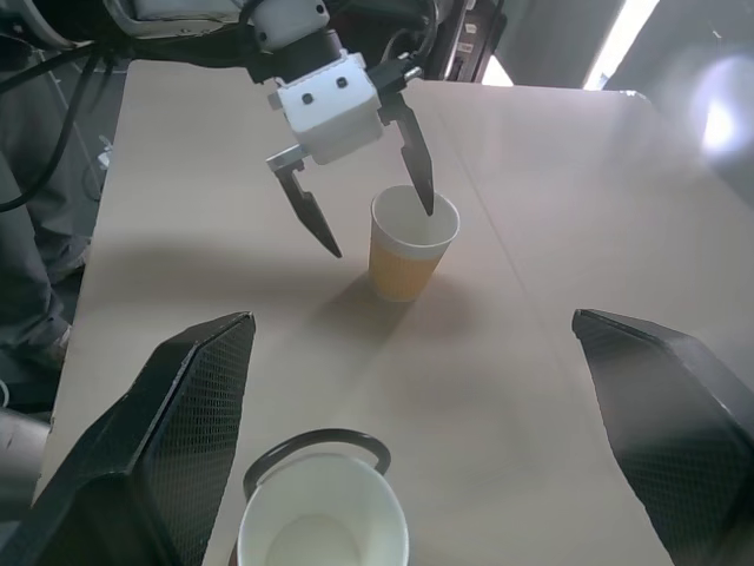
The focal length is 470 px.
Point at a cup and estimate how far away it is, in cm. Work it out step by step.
Position in the image: (394, 276)
Edges: (371, 242), (447, 245)
Size in the image = √((447 − 371)² + (245 − 242)²) = 76 px
Physical size ≈ 6.1 cm
Depth = focal length × physical size / size in the image = 470 × 6.1 / 76 = 37.7 cm
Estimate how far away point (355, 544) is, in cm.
27.3
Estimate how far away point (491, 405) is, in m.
0.362
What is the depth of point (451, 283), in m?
0.435
